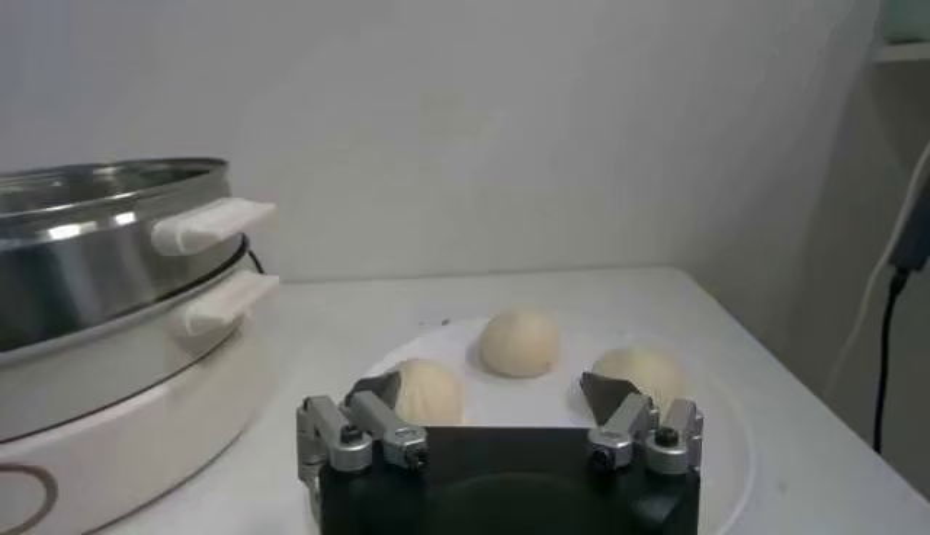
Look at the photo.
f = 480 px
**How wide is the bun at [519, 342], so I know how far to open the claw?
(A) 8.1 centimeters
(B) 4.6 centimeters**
A

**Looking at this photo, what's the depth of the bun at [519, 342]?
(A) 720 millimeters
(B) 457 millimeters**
B

